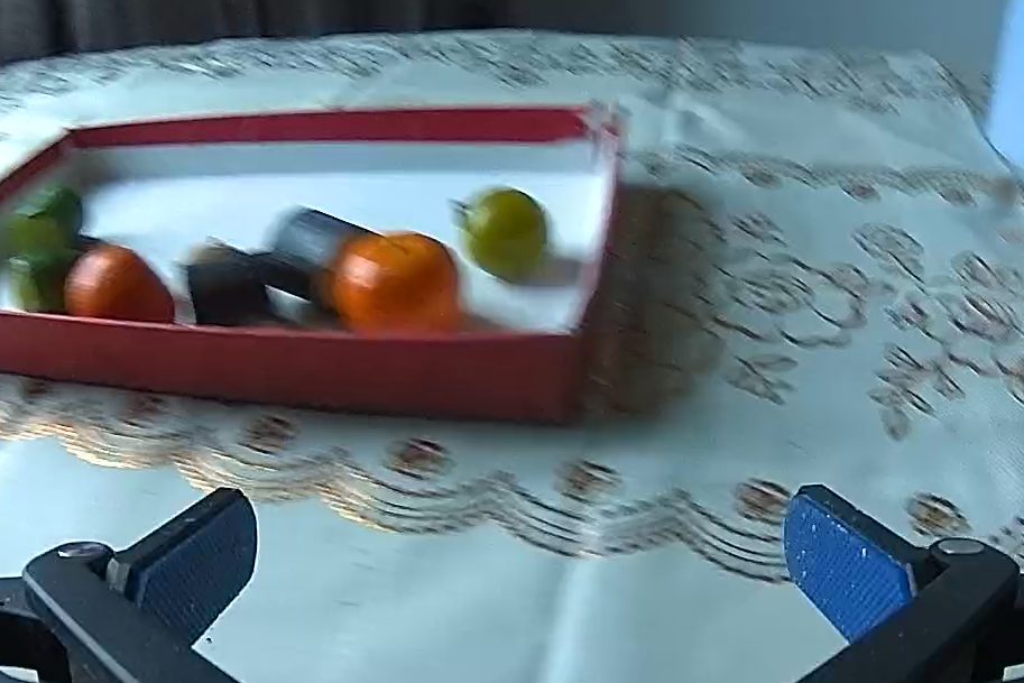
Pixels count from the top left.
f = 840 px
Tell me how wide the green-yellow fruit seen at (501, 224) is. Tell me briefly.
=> roughly 1.3 inches
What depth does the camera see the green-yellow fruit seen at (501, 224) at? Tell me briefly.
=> 12.6 inches from the camera.
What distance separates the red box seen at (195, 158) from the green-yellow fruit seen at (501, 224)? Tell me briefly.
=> ~8.3 inches
